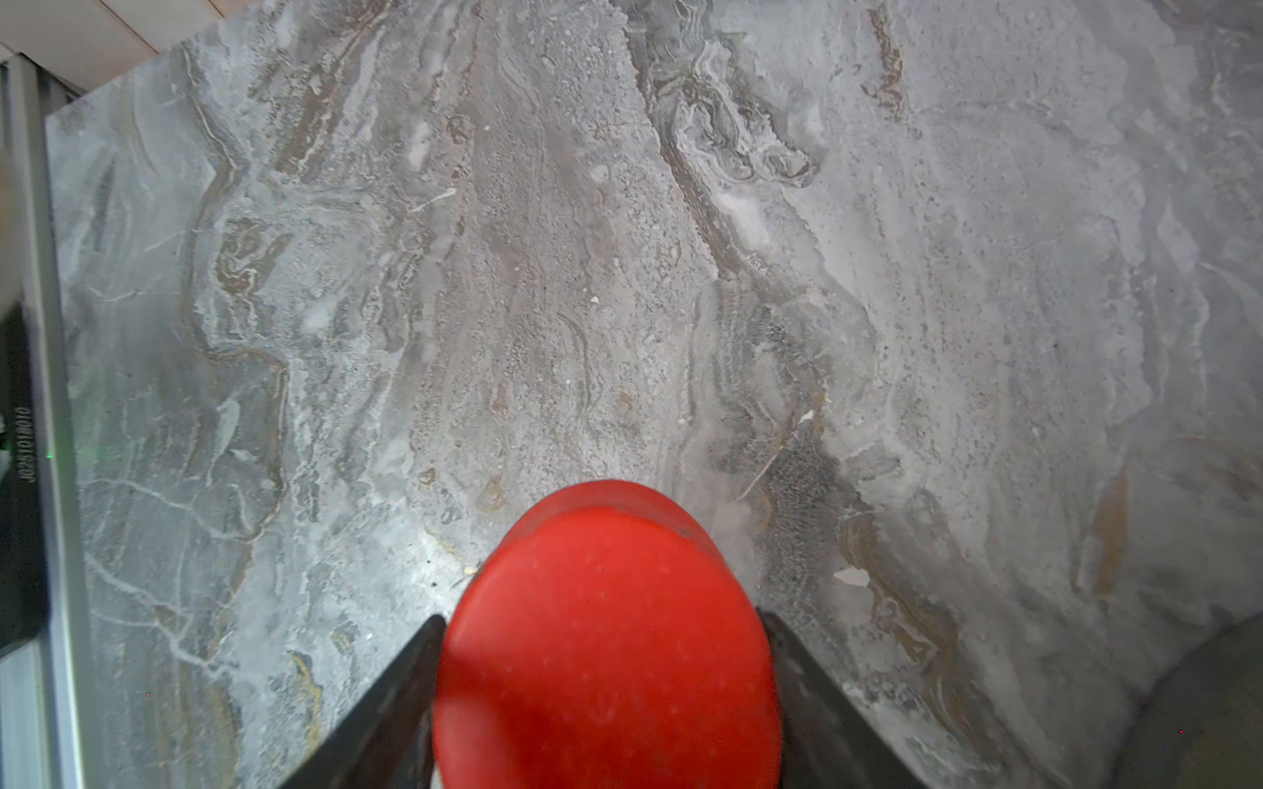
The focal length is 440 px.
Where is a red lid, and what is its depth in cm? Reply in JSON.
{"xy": [607, 680], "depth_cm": 6.9}
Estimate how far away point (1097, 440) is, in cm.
17.6
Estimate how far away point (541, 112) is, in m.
0.26
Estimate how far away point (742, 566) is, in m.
0.18
